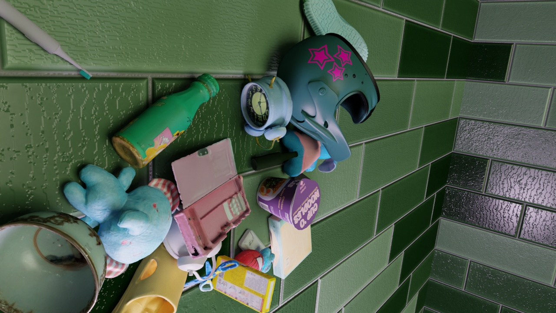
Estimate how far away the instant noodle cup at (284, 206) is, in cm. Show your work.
Opposite edges: (257, 201), (320, 201)
Actual size parallel to the image plane ≈ 15.3 cm
Size in the image = 320 − 257 = 63 px
Focal length ≈ 400 px
Distance = focal length × actual size / size in the image = 400 × 15.3 / 63 = 97.1 cm
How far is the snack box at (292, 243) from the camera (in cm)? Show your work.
Opposite edges: (277, 217), (283, 279)
Actual size parallel to the image plane ≈ 17.4 cm
Size in the image = √((283 − 277)² + (279 − 217)²) = 62 px
Distance = focal length × actual size / size in the image = 400 × 17.4 / 62 = 112.3 cm
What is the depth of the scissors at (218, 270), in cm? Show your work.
Opposite edges: (183, 290), (238, 262)
Actual size parallel to the image plane ≈ 13.3 cm
Size in the image = √((238 − 183)² + (290 − 262)²) = 62 px
Distance = focal length × actual size / size in the image = 400 × 13.3 / 62 = 85.8 cm
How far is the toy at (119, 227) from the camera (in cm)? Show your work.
Opposite edges: (88, 164), (138, 261)
Actual size parallel to the image plane ≈ 17.2 cm
Size in the image = √((138 − 88)² + (261 − 164)²) = 109 px
Distance = focal length × actual size / size in the image = 400 × 17.2 / 109 = 63.1 cm
